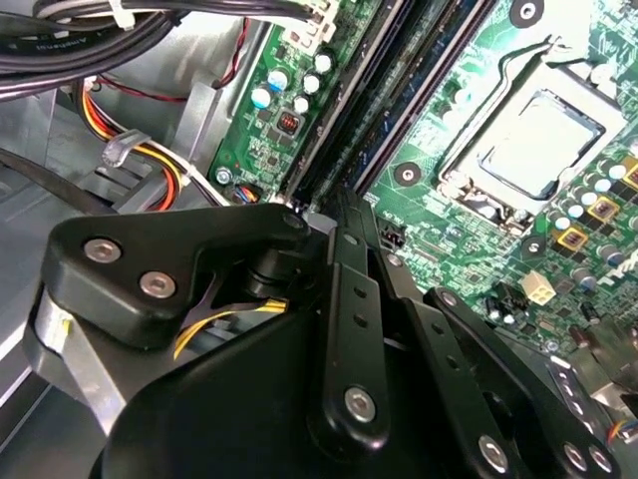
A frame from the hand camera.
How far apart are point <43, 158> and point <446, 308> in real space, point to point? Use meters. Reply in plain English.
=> Straight-line distance, point <43, 158> to point <446, 308>: 0.148 m.
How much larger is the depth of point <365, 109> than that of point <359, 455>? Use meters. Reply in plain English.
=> Measured from the camera, point <365, 109> sits behind point <359, 455> by 0.101 m.
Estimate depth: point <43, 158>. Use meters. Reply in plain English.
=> The depth of point <43, 158> is 0.141 m.
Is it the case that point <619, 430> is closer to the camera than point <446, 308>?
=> no
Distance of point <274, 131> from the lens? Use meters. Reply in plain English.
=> Point <274, 131> has a depth from the camera of 0.172 m.
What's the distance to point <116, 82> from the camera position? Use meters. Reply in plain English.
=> Point <116, 82> has a depth from the camera of 0.182 m.
